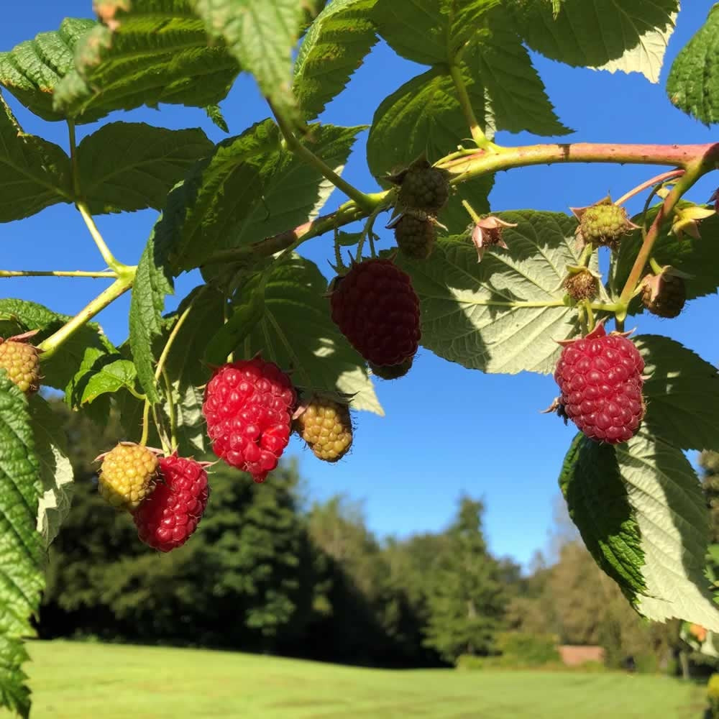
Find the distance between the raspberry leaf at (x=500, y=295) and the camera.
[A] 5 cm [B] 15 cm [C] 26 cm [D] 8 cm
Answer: C
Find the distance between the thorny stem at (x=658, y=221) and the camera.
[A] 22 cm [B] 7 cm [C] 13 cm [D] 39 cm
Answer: A
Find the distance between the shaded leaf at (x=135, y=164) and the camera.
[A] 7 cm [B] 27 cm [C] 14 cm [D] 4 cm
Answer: B
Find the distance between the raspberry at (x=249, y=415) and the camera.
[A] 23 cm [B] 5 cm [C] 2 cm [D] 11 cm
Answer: A
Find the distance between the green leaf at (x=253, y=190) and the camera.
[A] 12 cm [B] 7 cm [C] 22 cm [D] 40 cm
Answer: C
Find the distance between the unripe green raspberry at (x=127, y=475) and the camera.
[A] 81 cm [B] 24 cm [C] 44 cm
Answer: B
